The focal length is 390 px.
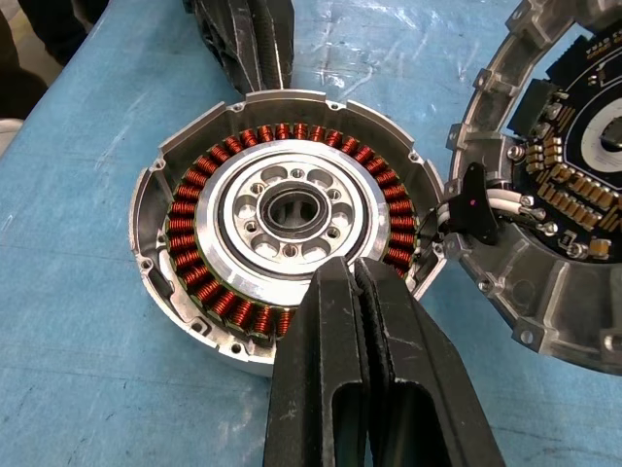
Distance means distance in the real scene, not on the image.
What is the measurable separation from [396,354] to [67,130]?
0.646 feet

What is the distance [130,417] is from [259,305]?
0.062m

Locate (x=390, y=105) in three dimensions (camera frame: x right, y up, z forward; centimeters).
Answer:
(4.5, 6.9, 20.7)

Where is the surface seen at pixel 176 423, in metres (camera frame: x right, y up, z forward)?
(-0.043, -0.062, 0.125)

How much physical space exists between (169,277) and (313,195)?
5.2 centimetres

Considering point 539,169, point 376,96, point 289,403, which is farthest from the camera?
point 376,96

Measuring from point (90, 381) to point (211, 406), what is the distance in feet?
0.139

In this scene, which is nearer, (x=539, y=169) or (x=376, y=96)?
(x=539, y=169)

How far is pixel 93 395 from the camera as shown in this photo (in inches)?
5.03

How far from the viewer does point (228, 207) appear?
12.0 centimetres

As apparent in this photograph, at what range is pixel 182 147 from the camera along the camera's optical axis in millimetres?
128

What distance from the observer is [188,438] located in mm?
123

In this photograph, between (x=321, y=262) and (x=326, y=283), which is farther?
(x=321, y=262)

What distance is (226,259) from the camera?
0.112m

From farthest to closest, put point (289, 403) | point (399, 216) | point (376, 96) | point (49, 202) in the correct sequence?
point (376, 96) → point (49, 202) → point (399, 216) → point (289, 403)

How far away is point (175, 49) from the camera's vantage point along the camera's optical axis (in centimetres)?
22.5

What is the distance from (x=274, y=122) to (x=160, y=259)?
64 millimetres

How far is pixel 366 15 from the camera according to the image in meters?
0.246

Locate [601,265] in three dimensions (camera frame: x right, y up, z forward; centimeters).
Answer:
(6.0, -0.6, 7.8)

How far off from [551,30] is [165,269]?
0.127 m

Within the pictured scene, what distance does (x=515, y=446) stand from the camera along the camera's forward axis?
124mm

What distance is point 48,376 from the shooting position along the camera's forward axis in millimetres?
130

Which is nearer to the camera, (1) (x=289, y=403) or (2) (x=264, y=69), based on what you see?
(1) (x=289, y=403)
